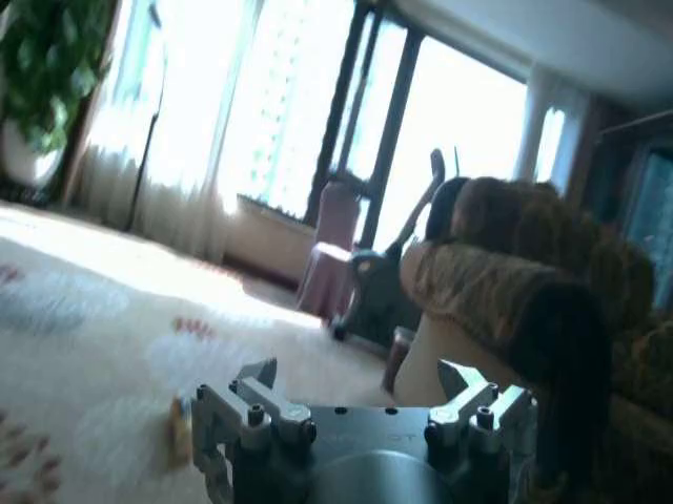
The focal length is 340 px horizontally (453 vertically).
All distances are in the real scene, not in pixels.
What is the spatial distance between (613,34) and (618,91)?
81.9 centimetres

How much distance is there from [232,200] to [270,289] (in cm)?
74.9

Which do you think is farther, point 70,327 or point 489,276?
point 70,327

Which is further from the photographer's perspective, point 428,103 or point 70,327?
point 428,103

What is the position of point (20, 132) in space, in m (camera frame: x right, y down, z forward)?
(-2.065, -0.595, 2.201)

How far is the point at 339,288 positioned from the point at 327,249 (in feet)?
0.88

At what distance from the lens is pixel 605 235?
147.1cm

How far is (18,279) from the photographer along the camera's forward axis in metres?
1.41

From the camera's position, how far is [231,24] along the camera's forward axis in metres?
3.02

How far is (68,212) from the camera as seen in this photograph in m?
2.68

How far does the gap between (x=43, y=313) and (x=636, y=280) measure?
2.37 metres

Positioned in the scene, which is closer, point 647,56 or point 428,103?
point 647,56

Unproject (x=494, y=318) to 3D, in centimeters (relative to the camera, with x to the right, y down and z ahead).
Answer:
(36.6, 11.2, 80.7)

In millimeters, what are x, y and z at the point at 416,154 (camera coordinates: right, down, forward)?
(786, -778, 3506)

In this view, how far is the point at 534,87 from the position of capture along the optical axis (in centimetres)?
339.4

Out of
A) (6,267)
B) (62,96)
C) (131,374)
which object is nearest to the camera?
(131,374)

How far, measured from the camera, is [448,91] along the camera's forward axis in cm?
352.2

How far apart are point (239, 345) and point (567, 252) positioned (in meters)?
1.50

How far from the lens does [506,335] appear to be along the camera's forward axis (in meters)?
0.77

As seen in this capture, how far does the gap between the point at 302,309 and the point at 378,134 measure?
157.3 centimetres

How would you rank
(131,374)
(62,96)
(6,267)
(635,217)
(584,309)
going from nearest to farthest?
(584,309) < (131,374) < (6,267) < (62,96) < (635,217)

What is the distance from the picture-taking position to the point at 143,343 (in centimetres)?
134.2

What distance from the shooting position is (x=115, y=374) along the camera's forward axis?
110.8 centimetres
